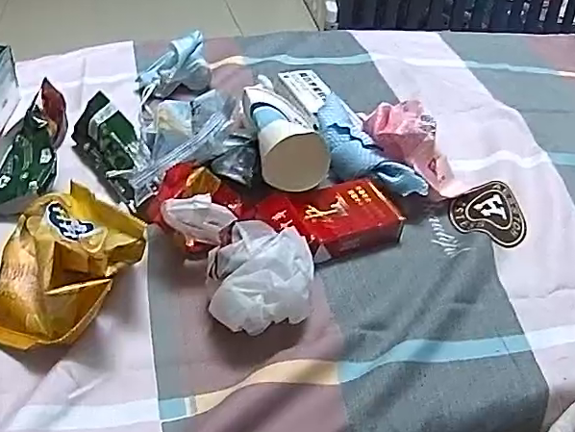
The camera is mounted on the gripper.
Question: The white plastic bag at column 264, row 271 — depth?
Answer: 365 mm.

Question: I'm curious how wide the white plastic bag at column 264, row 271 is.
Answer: 65 mm.

